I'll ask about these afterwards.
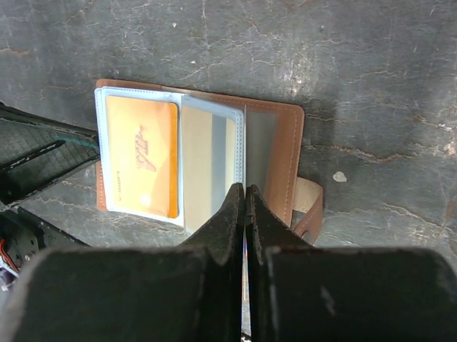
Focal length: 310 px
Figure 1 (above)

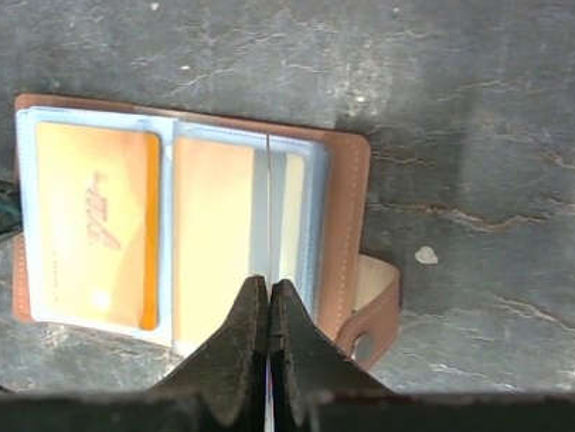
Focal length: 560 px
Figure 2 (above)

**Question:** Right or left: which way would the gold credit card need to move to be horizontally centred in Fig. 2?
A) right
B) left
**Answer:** A)

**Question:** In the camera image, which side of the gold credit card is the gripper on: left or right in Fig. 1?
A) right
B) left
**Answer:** A)

